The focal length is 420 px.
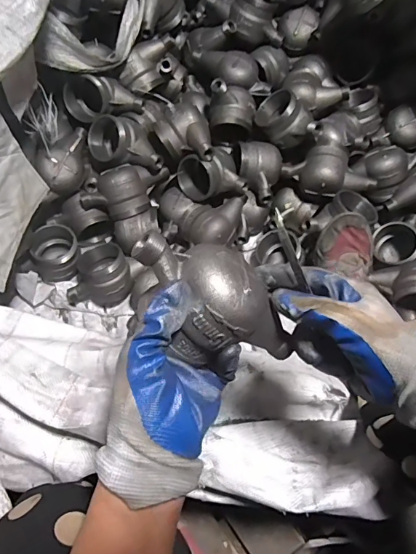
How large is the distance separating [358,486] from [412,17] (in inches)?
28.72

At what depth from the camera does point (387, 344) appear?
0.943 ft

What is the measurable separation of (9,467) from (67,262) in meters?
0.350

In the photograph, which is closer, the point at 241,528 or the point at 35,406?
the point at 35,406

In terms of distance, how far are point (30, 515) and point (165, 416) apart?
14.6cm

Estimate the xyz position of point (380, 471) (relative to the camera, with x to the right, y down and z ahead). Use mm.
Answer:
(189, 213, 458)

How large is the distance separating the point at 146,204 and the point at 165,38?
0.285 metres

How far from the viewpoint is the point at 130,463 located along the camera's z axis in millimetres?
264

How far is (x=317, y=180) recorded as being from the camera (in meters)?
0.703

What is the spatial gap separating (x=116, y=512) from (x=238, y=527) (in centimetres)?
46.3

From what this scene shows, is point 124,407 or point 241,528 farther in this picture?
point 241,528

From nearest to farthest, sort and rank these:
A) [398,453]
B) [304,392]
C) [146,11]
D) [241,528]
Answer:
[398,453] < [304,392] < [241,528] < [146,11]

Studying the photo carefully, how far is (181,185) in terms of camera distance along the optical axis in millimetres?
736

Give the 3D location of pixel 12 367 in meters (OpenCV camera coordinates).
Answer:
(-0.221, 0.102, 0.472)

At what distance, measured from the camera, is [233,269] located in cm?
30.6

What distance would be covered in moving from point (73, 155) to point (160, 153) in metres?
0.147

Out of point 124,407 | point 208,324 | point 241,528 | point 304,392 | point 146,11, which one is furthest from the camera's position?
point 146,11

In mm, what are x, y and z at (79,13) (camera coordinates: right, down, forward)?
(-228, -469, 743)

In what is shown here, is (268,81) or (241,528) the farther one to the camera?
(268,81)

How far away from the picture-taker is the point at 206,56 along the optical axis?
0.761 meters

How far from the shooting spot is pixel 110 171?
0.719 metres

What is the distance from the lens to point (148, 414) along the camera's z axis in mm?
270

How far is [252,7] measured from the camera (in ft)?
2.427
